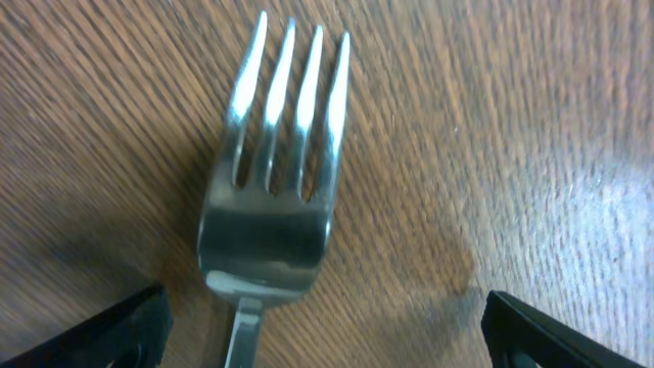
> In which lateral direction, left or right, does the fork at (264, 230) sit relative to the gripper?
left
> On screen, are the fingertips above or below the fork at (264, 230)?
below
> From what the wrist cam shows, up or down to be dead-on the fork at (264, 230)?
up
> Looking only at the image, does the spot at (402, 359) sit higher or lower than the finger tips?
lower
